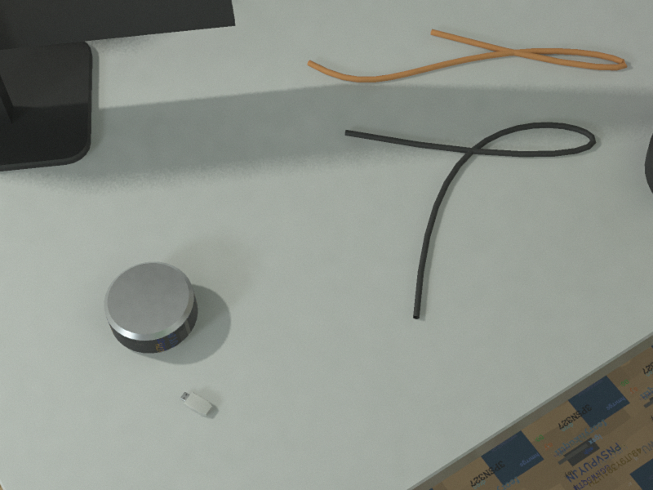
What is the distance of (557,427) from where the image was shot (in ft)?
6.364

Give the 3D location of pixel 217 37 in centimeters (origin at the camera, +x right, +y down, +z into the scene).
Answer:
(-12.0, -22.9, 140.9)

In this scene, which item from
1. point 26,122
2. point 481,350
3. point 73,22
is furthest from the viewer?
point 26,122

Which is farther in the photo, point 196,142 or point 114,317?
point 196,142

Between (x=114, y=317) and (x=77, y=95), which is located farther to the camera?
(x=77, y=95)

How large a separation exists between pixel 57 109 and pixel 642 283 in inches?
24.79

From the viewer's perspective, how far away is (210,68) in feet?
4.545

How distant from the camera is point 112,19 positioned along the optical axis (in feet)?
4.146

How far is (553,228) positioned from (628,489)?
2.517 feet

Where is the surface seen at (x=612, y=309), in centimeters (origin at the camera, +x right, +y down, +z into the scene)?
(26.9, 6.1, 119.9)

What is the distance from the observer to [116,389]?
1.183 meters

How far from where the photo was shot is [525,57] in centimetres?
136.5

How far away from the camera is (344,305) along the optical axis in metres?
1.218

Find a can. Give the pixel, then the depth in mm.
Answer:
[151, 307], 1187 mm

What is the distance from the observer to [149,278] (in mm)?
1204

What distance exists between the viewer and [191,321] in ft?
3.928

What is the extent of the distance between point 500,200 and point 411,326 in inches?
6.62

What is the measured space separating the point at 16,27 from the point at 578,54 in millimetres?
584
